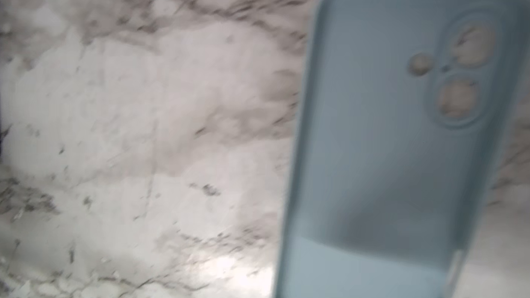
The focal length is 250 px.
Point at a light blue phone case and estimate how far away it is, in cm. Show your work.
Position in the image: (395, 162)
Edge pixels: (297, 132), (485, 191)
Apparent size = sqrt((485 - 297)^2 + (191 - 132)^2) = 197 px
True size: about 8.1 cm
Distance from the camera = focal length * true size / apparent size = 250 * 8.1 / 197 = 10.3 cm
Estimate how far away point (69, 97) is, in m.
0.141
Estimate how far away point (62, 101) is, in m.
0.143
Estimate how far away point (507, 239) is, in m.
0.102
